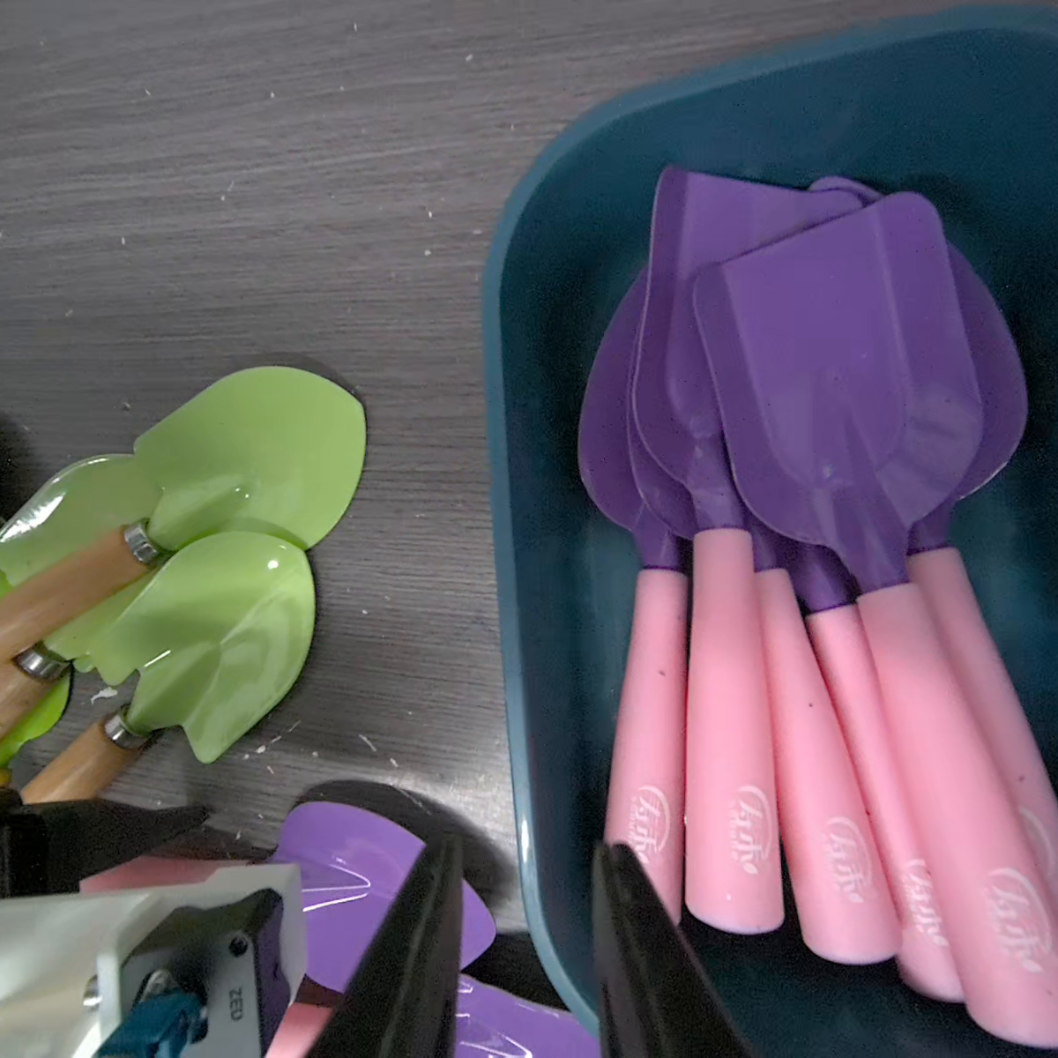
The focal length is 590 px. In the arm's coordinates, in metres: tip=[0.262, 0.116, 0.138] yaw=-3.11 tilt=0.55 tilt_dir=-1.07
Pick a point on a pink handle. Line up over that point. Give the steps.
Pink handle: pixel (935, 567)
Where the gripper would land: (621, 717)
Error right in the picture ≈ 0.091 m
Error up in the picture ≈ 0.044 m
Picture right, in the arm's axes = (cos(yaw), sin(yaw)) = (cos(-3.11), sin(-3.11)) = (-1.000, -0.032)
Picture up, in the arm's axes = (-sin(yaw), cos(yaw)) = (0.032, -1.000)
Move = error right × picture right + error up × picture up = 0.091 × (-1.000, -0.032) + 0.044 × (0.032, -1.000) = (-0.090, -0.047) m
Target = tip + move = (0.262, 0.116) + (-0.090, -0.047) = (0.172, 0.069) m
Length of the move = √((-0.090)² + (-0.047)²) = 0.102 m
Lined up already (within 0.02 m)? 0.102 ≥ 0.02, so no
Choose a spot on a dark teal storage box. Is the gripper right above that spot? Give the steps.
Dark teal storage box: pixel (1006, 112)
Where the gripper would land: (621, 717)
Error right in the picture ≈ 0.096 m
Error up in the picture ≈ 0.148 m
Picture right, in the arm's axes = (cos(yaw), sin(yaw)) = (cos(-3.11), sin(-3.11)) = (-1.000, -0.032)
Picture up, in the arm's axes = (-sin(yaw), cos(yaw)) = (0.032, -1.000)
Move = error right × picture right + error up × picture up = 0.096 × (-1.000, -0.032) + 0.148 × (0.032, -1.000) = (-0.091, -0.151) m
Target = tip + move = (0.262, 0.116) + (-0.091, -0.151) = (0.171, -0.035) m
Length of the move = √((-0.091)² + (-0.151)²) = 0.176 m
Lined up (within 0.02 m)? 0.176 ≥ 0.02, so no
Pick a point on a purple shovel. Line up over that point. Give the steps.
Purple shovel: pixel (830, 321)
Where the gripper would land: (621, 717)
Error right in the picture ≈ 0.061 m
Error up in the picture ≈ 0.112 m
Picture right, in the arm's axes = (cos(yaw), sin(yaw)) = (cos(-3.11), sin(-3.11)) = (-1.000, -0.032)
Picture up, in the arm's axes = (-sin(yaw), cos(yaw)) = (0.032, -1.000)
Move = error right × picture right + error up × picture up = 0.061 × (-1.000, -0.032) + 0.112 × (0.032, -1.000) = (-0.057, -0.114) m
Target = tip + move = (0.262, 0.116) + (-0.057, -0.114) = (0.205, 0.002) m
Length of the move = √((-0.057)² + (-0.114)²) = 0.127 m
Lined up already (within 0.02 m)? 0.127 ≥ 0.02, so no
